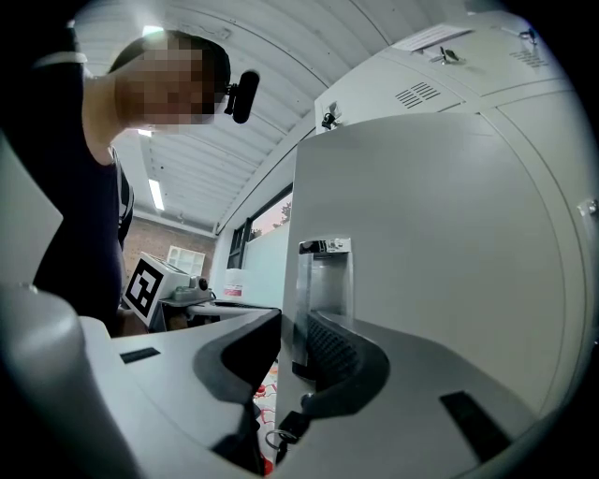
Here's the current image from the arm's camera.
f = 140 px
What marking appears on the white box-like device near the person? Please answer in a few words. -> A black-and-white square fiducial marker
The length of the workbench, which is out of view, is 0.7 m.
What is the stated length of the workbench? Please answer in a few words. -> 0.7 m
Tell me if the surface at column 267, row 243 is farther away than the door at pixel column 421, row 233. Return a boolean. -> True
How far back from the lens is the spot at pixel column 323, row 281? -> Around 10.6 cm.
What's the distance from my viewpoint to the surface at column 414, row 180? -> 8.8 cm.
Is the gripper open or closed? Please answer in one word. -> Open
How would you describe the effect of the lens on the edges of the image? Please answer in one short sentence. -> The wide-angle lens curves the scene and leaves the corners dark.
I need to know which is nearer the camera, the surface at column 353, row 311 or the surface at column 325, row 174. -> The surface at column 353, row 311 is closest.
